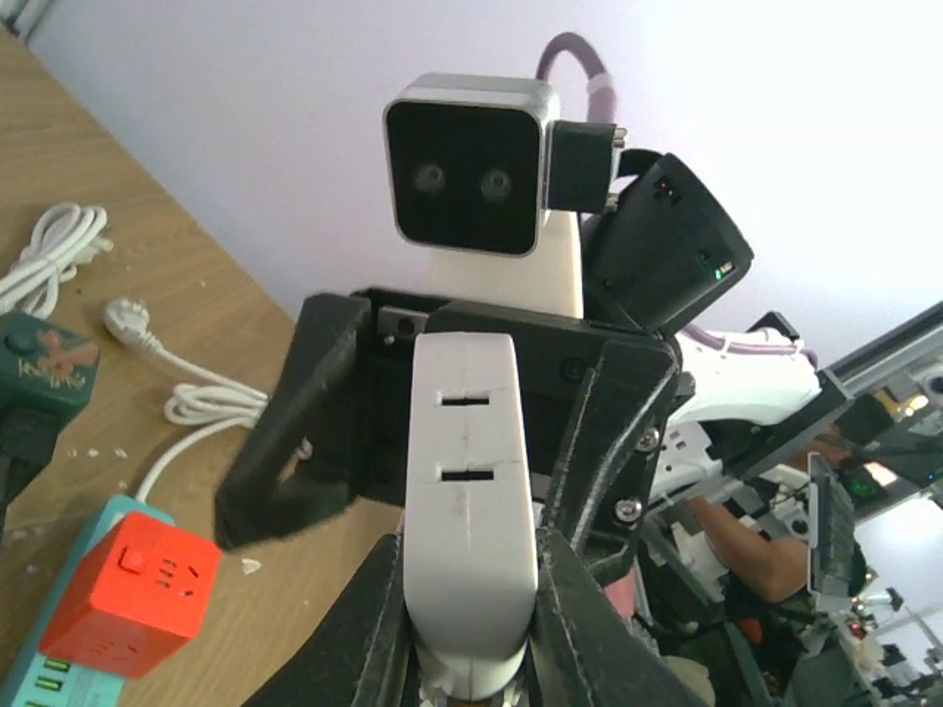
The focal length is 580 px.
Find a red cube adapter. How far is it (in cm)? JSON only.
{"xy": [136, 600], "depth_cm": 29.6}
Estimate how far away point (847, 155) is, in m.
0.651
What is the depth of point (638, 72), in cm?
64.5
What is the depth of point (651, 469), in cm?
16.1
